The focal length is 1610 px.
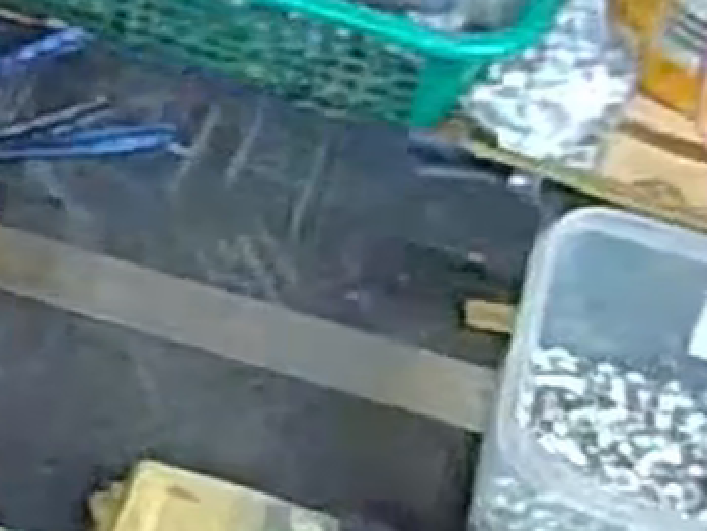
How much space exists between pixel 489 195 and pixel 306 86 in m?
0.093

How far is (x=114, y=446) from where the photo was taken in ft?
1.950

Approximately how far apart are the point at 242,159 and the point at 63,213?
86 mm

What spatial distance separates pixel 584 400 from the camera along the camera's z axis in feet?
2.096

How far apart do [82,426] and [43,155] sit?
131 millimetres

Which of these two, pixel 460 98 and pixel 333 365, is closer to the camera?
pixel 333 365

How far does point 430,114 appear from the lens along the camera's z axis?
28.30 inches

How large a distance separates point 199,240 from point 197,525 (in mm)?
156

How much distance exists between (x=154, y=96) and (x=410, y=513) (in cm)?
22.1

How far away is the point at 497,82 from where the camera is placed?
2.344 ft

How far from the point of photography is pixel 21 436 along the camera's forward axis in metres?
0.586

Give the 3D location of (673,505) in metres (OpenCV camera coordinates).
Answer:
(0.113, 0.086, 0.611)

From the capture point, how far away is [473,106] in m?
0.716

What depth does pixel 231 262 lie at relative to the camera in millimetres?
665

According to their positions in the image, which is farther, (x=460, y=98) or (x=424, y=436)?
(x=460, y=98)

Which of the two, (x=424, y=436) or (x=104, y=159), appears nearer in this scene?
(x=424, y=436)

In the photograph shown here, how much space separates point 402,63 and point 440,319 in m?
0.118

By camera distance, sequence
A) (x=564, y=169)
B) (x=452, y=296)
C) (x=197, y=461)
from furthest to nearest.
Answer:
(x=564, y=169) → (x=452, y=296) → (x=197, y=461)

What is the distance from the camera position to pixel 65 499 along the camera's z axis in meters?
0.573

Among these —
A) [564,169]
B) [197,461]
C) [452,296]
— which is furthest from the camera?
[564,169]

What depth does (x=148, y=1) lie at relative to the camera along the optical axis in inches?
28.22

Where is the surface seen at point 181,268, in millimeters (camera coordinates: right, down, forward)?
(-70, 1, 659)

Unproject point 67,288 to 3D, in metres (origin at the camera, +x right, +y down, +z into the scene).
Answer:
(-0.112, 0.010, 0.627)
